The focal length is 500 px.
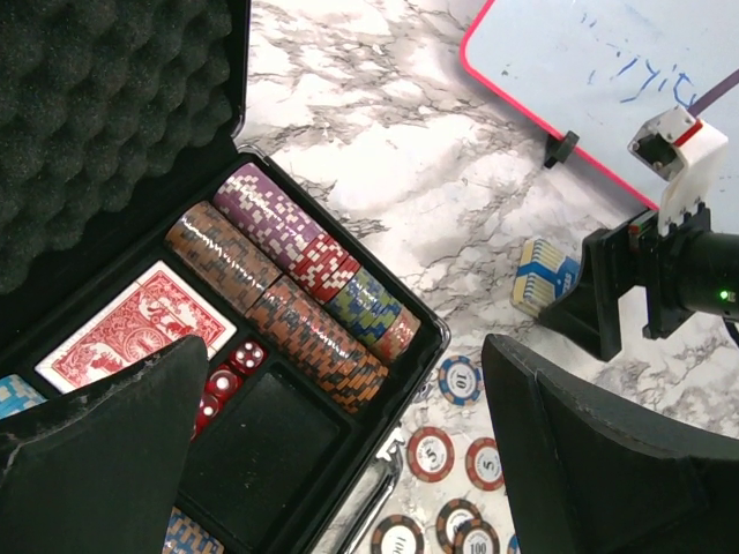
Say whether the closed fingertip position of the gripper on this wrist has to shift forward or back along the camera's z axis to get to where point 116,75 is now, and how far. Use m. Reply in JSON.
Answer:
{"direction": "forward", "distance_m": 0.081}

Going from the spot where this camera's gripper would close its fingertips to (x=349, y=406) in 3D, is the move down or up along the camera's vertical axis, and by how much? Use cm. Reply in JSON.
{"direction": "down", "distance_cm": 6.4}

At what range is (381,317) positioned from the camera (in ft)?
1.11

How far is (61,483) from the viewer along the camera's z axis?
0.252ft

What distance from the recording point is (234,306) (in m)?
0.31

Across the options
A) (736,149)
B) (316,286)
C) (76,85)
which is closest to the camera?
(76,85)

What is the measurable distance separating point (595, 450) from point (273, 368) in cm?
27.7

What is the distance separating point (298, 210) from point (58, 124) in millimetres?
151

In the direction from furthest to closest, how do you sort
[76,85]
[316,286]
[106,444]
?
[316,286] > [76,85] > [106,444]

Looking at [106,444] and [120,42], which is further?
[120,42]

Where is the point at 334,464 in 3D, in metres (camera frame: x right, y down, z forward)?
(-0.023, 0.120, 0.318)

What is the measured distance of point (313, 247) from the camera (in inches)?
13.05

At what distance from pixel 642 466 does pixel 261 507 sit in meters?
0.29

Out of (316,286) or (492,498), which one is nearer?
(316,286)

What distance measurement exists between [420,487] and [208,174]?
0.868 feet

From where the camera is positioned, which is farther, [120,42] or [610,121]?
[610,121]

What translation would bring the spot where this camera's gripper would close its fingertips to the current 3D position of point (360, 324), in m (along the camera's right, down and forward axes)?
(0.001, 0.012, 0.189)

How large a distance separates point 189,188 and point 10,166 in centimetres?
11.2

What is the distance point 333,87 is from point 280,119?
65 mm

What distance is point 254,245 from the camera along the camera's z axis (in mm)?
337

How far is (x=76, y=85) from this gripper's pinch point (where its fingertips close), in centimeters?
17.5

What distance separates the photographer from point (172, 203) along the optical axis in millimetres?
310

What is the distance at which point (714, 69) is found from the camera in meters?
0.47

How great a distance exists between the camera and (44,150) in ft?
0.74

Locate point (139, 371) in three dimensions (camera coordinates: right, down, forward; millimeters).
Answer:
(-51, 21, 110)

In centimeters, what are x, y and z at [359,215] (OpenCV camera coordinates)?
(-0.8, -5.0, 41.0)

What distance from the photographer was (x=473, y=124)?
499 millimetres
